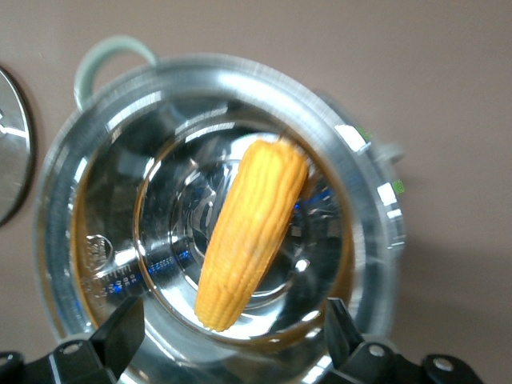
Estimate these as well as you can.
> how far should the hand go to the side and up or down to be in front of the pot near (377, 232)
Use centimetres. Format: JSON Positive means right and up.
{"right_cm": 7.2, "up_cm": 4.0}
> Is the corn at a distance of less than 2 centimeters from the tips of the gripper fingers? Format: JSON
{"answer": false}
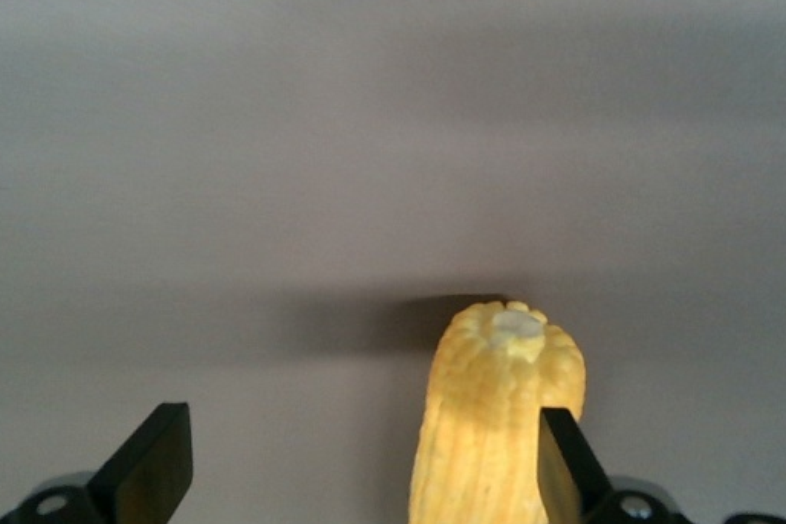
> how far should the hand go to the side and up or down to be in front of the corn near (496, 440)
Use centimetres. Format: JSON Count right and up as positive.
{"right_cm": 3.7, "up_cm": -1.2}
